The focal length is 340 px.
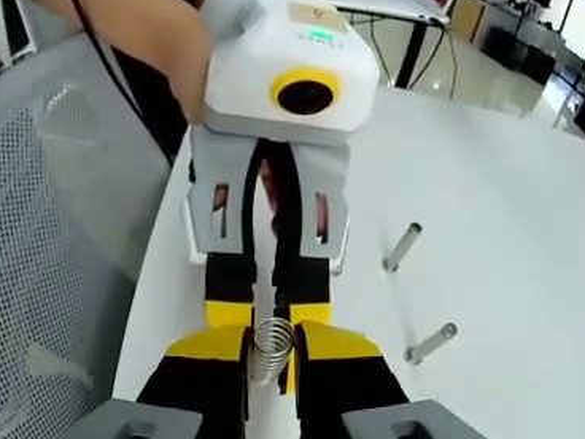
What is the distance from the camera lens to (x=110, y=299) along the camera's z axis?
0.806 ft

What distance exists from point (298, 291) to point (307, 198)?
0.05 m

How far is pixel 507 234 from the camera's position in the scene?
1.206 ft

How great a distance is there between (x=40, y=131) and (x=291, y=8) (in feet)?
0.65

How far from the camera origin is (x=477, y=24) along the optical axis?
3497 mm

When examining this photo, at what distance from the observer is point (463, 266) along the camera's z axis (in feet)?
1.06

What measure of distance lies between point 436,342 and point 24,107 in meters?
0.34

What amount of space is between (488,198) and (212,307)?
41.1 centimetres

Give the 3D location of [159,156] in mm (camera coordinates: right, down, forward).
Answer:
(-139, -64, 329)

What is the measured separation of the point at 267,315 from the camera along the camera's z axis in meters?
0.26

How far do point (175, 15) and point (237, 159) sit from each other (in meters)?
0.11

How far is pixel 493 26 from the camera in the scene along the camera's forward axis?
339.0cm

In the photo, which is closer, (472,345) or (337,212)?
(337,212)

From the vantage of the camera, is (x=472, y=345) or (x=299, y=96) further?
(x=472, y=345)

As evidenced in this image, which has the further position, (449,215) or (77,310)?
(449,215)

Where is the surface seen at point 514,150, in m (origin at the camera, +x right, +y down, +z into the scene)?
(0.419, -0.114, 0.522)

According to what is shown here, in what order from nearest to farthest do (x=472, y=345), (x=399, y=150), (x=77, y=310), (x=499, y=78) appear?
(x=77, y=310), (x=472, y=345), (x=399, y=150), (x=499, y=78)

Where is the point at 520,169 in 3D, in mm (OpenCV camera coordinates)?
(397, -72, 481)

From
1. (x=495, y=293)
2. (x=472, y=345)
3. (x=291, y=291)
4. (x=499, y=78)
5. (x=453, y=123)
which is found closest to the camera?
(x=291, y=291)

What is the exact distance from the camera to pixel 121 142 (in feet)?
0.89

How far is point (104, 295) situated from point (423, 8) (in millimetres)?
673

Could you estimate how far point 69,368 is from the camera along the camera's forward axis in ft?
0.62

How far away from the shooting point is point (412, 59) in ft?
2.49
